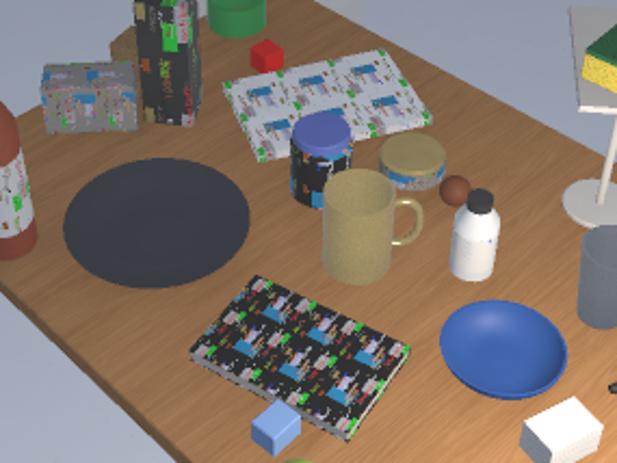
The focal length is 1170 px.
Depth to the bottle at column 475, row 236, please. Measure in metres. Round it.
About 1.4 m.
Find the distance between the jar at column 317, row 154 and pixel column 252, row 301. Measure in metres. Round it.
About 0.2 m.
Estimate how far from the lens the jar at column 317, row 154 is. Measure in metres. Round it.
About 1.4 m.
